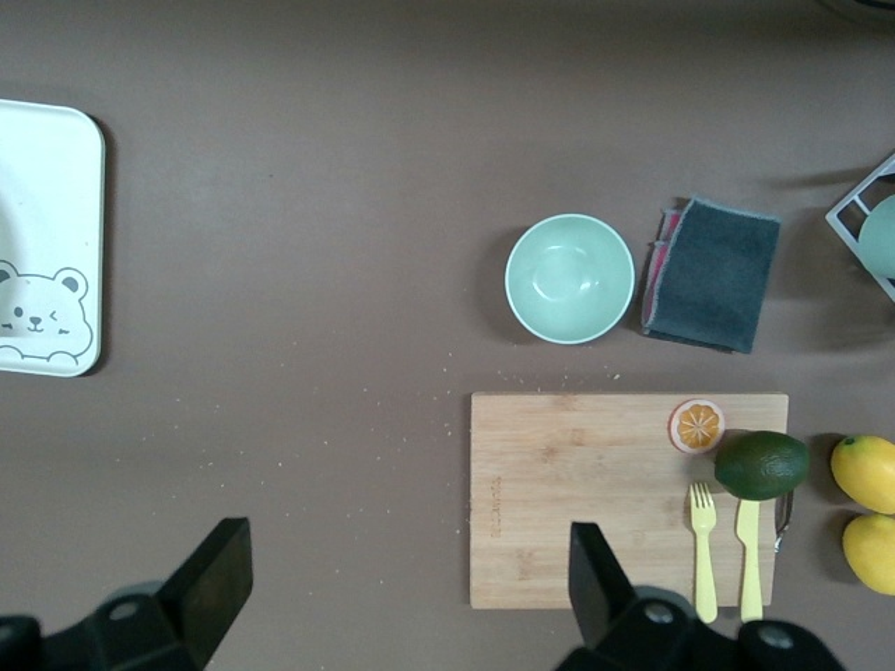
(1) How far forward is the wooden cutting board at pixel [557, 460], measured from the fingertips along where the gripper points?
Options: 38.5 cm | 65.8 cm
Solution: 38.5 cm
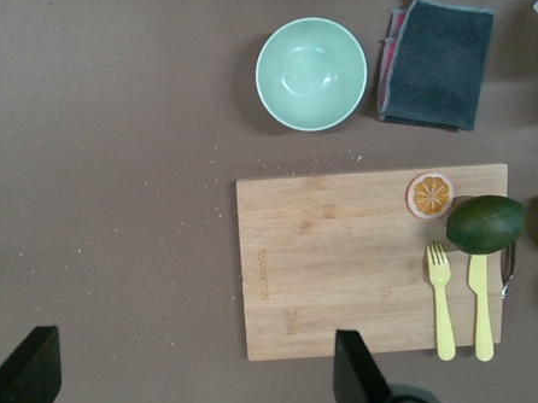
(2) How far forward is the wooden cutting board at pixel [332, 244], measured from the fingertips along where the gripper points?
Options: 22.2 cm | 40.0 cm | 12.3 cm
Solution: 40.0 cm
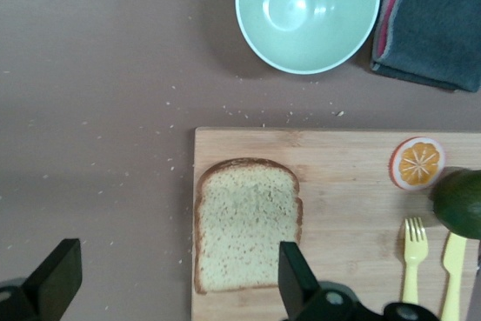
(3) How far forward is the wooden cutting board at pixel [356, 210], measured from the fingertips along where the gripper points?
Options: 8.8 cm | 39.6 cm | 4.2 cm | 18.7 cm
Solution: 18.7 cm
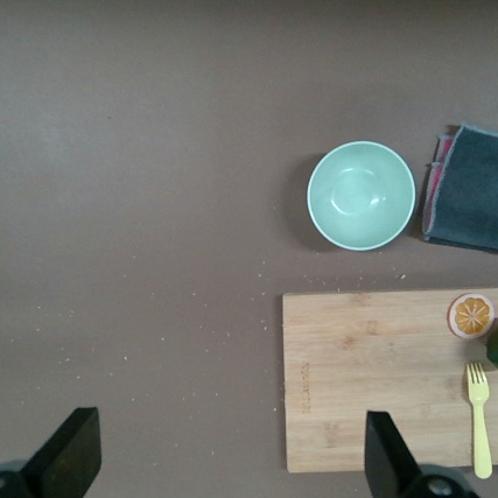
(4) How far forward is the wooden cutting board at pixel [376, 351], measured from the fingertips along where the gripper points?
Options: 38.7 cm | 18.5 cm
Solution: 38.7 cm
